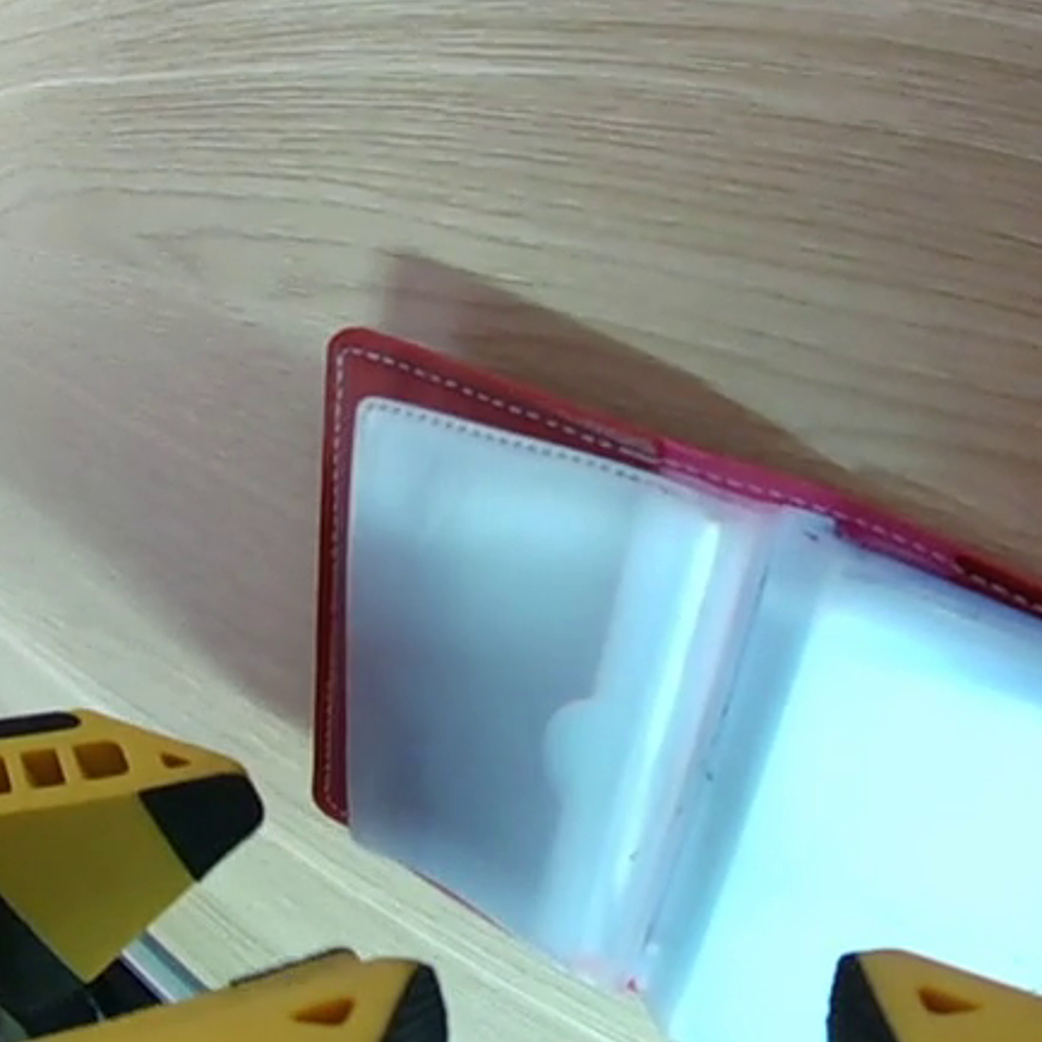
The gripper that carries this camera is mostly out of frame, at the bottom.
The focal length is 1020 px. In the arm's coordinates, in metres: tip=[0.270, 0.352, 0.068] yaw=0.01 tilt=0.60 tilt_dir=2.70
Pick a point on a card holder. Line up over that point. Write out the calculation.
Card holder: pixel (695, 716)
Spot straight below the gripper: (839, 786)
Offset right in the picture ≈ -0.023 m
Offset up in the picture ≈ 0.006 m
Picture right, in the arm's axes = (cos(yaw), sin(yaw)) = (cos(0.01), sin(0.01)) = (1.000, 0.010)
Picture up, in the arm's axes = (-sin(yaw), cos(yaw)) = (-0.010, 1.000)
Move = offset right · picture right + offset up · picture up = -0.023 · (1.000, 0.010) + 0.006 · (-0.010, 1.000) = (-0.023, 0.006) m
Goal = tip + move = (0.270, 0.352) + (-0.023, 0.006) = (0.247, 0.358) m
Distance to move = √((-0.023)² + 0.006²) = 0.024 m
Already lined up (within 0.02 m)? 0.024 ≥ 0.02, so no
